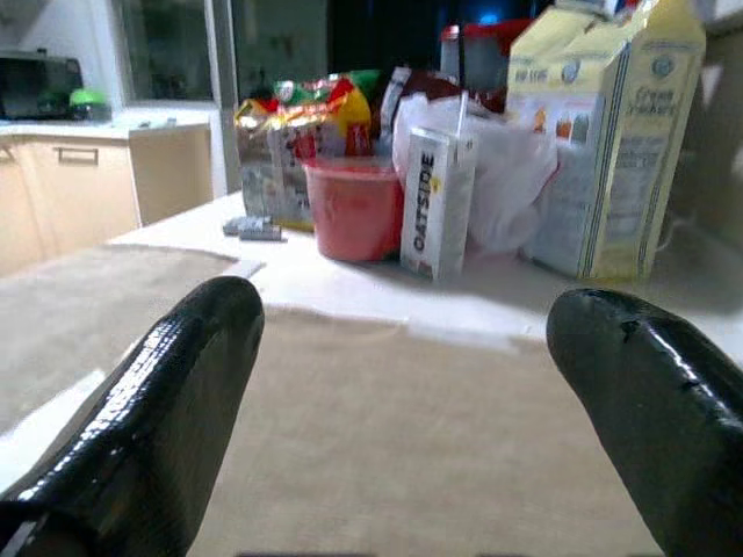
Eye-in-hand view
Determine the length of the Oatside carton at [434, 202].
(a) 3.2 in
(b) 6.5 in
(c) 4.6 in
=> c
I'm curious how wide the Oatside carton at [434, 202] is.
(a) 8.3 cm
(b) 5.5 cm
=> b
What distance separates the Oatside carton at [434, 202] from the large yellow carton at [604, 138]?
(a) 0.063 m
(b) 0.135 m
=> b
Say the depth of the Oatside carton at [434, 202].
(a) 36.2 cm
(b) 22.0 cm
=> a
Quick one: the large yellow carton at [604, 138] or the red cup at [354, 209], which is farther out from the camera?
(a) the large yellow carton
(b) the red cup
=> b
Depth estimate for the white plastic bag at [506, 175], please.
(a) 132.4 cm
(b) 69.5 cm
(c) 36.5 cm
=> c
